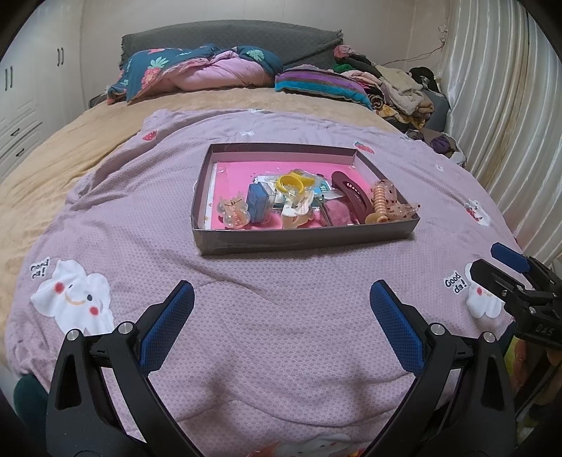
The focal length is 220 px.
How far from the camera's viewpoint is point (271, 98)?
0.901 meters

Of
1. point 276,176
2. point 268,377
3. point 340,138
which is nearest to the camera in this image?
point 268,377

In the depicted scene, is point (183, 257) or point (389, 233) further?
point (389, 233)

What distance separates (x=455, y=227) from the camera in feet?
1.064

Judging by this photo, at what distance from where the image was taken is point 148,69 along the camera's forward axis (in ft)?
2.678

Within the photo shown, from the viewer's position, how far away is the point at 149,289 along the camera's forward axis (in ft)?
0.608

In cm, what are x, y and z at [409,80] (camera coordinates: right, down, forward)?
(118.9, -131.8, 139.7)

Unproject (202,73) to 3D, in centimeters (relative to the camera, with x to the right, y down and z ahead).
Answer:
(-44.9, -86.1, 96.1)

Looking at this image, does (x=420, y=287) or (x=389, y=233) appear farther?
(x=389, y=233)

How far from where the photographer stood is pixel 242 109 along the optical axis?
0.627 metres

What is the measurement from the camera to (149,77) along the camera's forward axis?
0.837 m

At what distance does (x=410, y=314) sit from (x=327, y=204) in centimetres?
21.0

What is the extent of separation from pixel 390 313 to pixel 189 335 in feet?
0.539

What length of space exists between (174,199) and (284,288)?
0.206m

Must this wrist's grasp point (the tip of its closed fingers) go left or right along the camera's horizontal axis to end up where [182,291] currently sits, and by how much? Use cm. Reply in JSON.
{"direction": "left", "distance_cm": 4.8}

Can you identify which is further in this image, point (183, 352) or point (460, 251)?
point (460, 251)

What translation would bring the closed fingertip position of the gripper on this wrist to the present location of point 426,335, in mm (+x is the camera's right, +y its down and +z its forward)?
(56, 8, -70)

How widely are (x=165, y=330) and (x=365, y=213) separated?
271mm

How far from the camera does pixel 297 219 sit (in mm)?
263

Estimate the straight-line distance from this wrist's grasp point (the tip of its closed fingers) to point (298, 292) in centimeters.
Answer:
9.0

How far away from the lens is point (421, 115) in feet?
4.716

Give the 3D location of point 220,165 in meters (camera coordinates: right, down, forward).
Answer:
(-0.111, -0.108, 0.378)

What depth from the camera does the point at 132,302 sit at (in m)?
0.172

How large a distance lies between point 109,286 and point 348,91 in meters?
1.398

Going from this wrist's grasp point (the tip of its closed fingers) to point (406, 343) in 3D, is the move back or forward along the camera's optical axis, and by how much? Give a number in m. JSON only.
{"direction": "back", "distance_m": 0.065}

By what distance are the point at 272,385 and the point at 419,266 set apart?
23.9cm

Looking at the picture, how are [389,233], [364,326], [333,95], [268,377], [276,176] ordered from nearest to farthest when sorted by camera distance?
[268,377], [364,326], [389,233], [276,176], [333,95]
